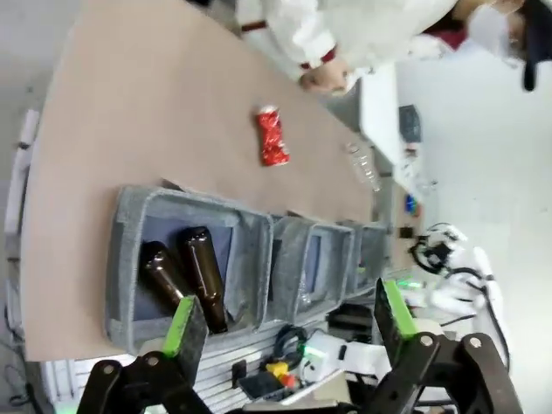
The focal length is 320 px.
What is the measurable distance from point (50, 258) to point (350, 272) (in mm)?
795

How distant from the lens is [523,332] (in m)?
2.611

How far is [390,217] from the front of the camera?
1955 mm

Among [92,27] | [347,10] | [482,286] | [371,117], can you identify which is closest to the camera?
[92,27]

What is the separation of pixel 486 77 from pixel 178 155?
9.881ft

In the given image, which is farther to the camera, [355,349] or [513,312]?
[513,312]

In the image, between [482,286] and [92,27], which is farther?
[482,286]

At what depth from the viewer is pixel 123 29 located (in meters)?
0.388

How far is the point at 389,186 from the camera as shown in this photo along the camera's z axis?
1967 mm

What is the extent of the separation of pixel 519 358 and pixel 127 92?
421.1 centimetres

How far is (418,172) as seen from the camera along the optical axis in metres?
2.706

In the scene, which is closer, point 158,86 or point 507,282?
point 158,86

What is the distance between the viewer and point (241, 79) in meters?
0.615

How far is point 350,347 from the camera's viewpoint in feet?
3.351

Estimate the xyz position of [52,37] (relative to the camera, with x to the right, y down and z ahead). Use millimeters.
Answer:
(-926, -708, 944)

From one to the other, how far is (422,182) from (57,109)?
3066 millimetres

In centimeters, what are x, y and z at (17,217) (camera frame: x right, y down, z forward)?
(-93.4, 3.5, 87.4)

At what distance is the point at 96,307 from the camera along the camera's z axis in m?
0.370

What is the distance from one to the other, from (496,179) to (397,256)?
1945 millimetres

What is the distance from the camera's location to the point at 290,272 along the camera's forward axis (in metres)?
0.616

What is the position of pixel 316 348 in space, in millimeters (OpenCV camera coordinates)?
(147, 508, 1060)

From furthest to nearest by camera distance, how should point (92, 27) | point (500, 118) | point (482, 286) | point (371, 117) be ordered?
point (500, 118) > point (371, 117) > point (482, 286) > point (92, 27)

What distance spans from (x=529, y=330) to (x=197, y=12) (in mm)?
4074
